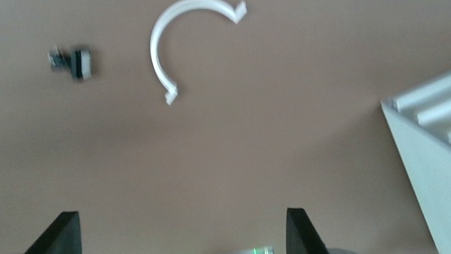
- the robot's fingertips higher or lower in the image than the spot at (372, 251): higher
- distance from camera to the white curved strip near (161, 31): 55.7 centimeters
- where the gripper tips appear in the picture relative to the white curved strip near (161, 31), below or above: below
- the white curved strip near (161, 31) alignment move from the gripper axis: 6.3 centimeters to the left; 11.3 centimeters up
